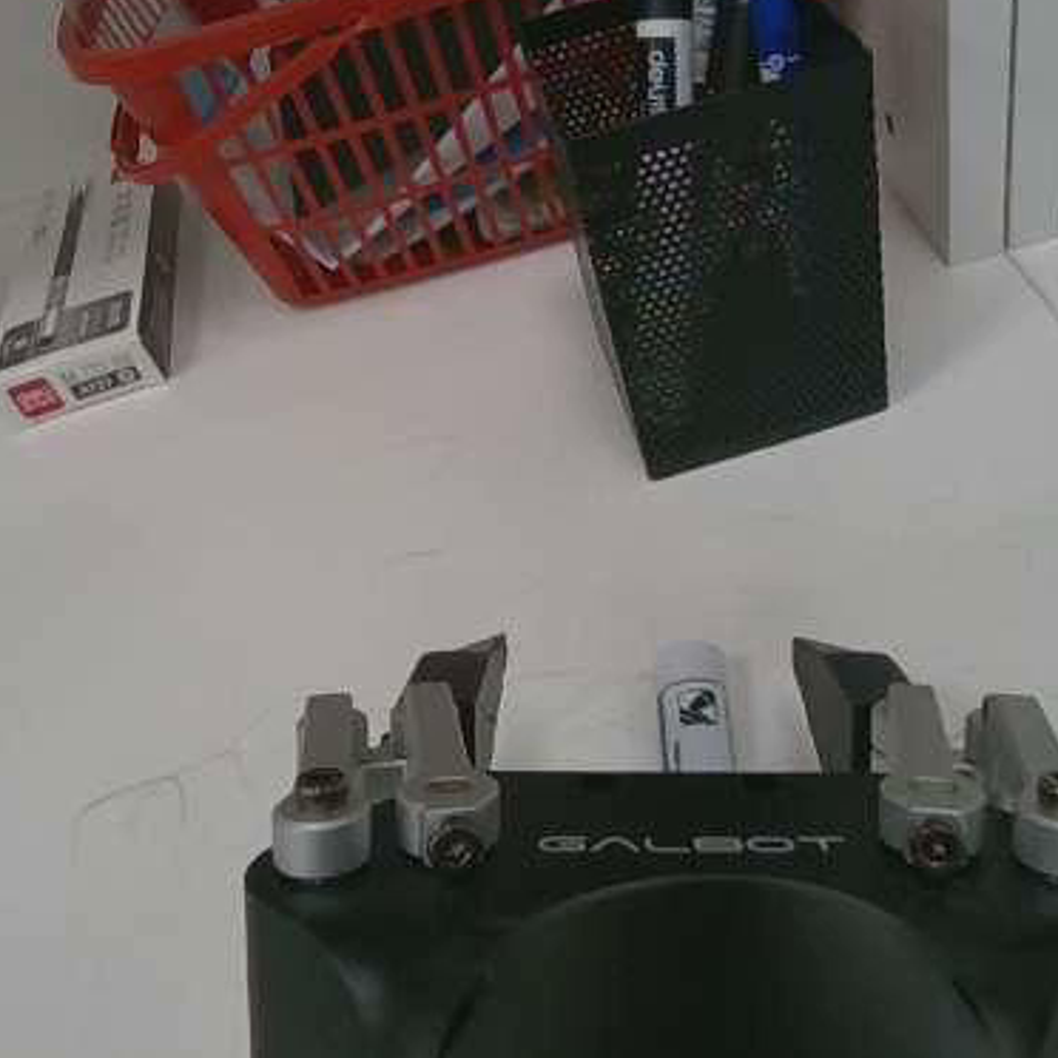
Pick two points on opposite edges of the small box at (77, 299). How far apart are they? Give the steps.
Real size ≈ 6.6 cm
Opposite edges: (9, 292), (173, 310)
Apparent size = sqrt((173 - 9)^2 + (310 - 292)^2) = 165 px
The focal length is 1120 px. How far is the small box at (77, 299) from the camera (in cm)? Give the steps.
Distance from the camera = focal length * real size / apparent size = 1120 * 6.6 / 165 = 44.8 cm
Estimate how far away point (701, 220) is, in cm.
26.4
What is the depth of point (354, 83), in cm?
35.3
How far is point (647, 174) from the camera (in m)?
0.25
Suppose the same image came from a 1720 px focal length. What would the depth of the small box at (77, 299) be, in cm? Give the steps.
Distance from the camera = focal length * real size / apparent size = 1720 * 6.6 / 165 = 68.8 cm
